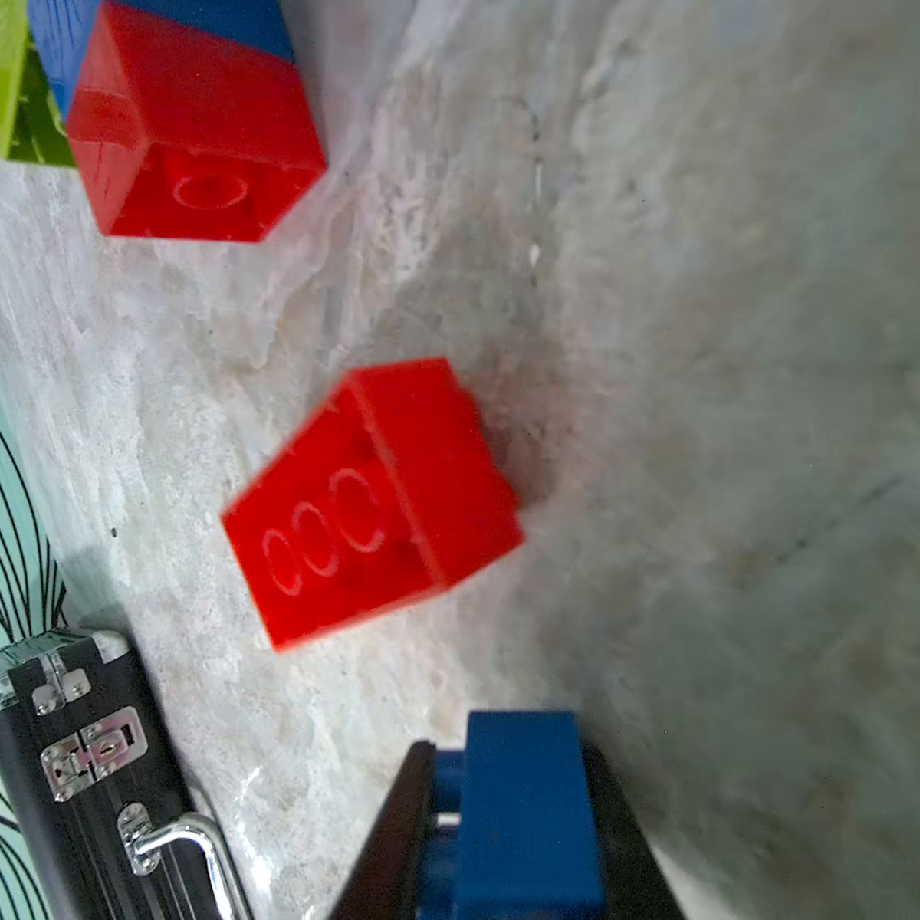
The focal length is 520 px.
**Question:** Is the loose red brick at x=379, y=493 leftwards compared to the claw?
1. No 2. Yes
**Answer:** 2.

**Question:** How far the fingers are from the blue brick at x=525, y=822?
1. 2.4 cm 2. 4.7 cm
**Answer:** 1.

